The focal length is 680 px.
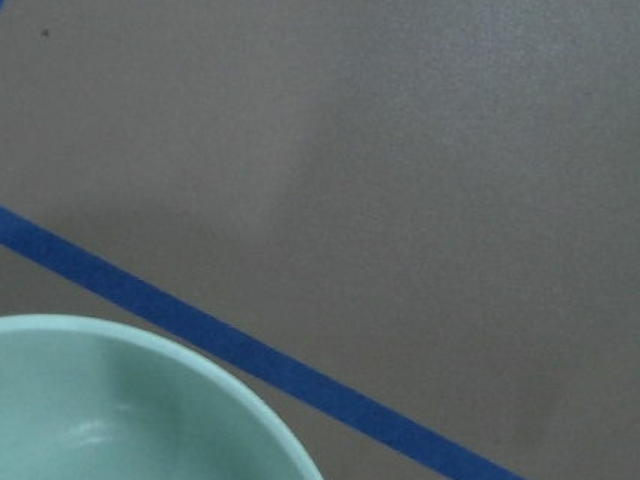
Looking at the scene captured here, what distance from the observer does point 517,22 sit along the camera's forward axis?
0.201 meters

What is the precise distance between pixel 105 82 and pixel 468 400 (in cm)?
13.9

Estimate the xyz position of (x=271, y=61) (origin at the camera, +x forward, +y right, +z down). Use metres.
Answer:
(0.199, -0.014, -0.052)

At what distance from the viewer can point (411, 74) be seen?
0.199 m

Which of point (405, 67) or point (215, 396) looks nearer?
point (215, 396)

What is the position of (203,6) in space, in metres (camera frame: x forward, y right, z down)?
(0.199, -0.034, -0.068)

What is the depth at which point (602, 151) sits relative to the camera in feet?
0.655

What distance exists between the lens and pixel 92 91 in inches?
7.77

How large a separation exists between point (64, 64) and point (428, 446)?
0.502 feet

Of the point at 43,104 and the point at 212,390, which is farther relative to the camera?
the point at 43,104

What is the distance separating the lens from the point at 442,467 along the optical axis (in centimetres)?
19.6

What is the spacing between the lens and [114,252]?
0.642 ft

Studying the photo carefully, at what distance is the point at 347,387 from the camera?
0.643 feet

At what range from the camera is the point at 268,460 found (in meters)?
0.154

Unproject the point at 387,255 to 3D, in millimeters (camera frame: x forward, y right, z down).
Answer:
(197, 19, 5)

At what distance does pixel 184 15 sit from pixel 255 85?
0.095 ft

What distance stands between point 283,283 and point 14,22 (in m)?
0.110

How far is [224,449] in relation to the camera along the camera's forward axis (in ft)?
0.548

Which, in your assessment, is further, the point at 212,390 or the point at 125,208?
the point at 125,208

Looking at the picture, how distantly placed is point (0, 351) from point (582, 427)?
15.6 cm

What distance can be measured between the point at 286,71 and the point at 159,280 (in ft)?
0.232
